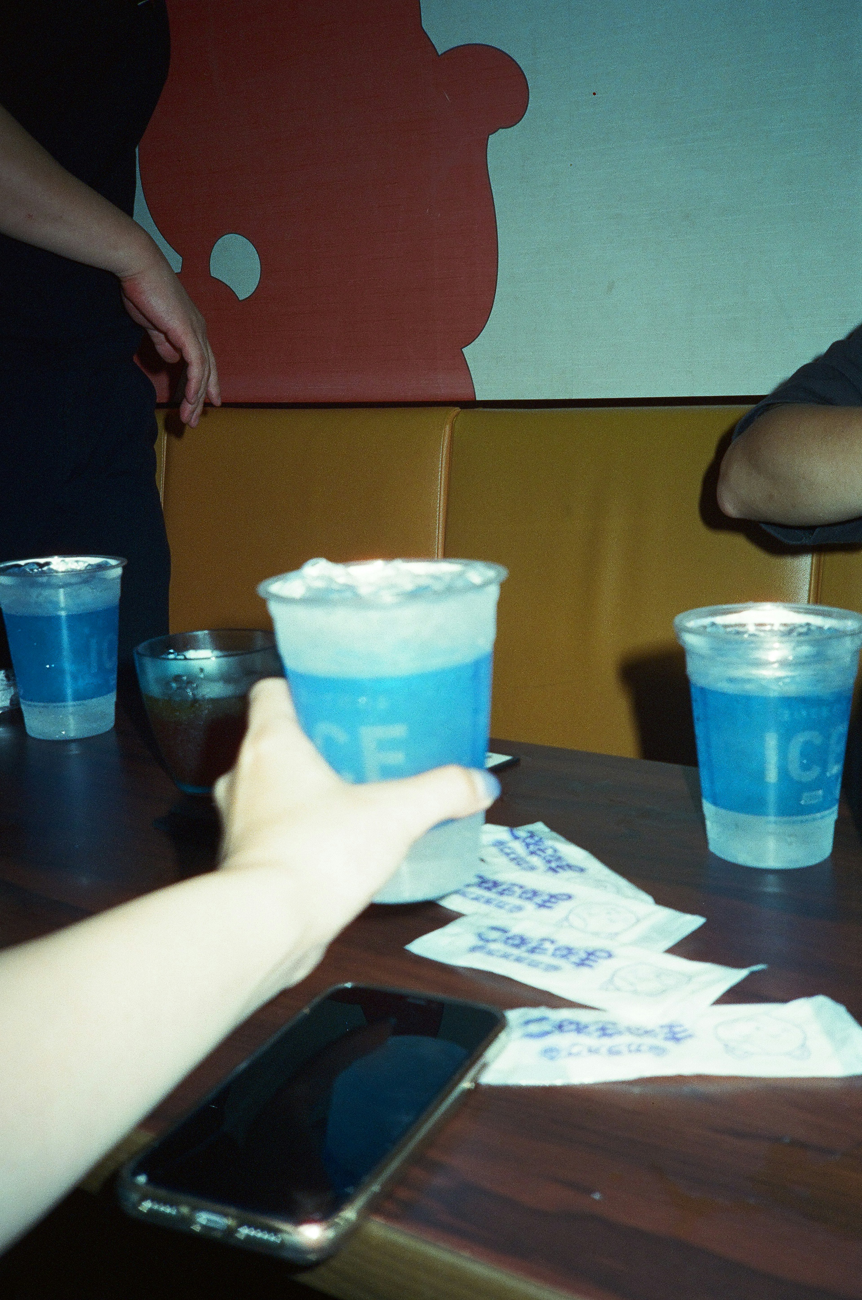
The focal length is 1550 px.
the smartphone on table at 315,1122 depth (from camera): 0.51 m
the glass tumbler with dark drink at 202,697 rearward offset from the blue drink in plastic cup at 395,683: 0.27 m
depth order the mustard leather bench at 502,505 vs the plastic cup rim at 388,600 - farther: the mustard leather bench
real distance the glass tumbler with dark drink at 202,697 to the smartphone on table at 315,1122: 0.33 m
measured depth of pixel 674,42: 1.43 m
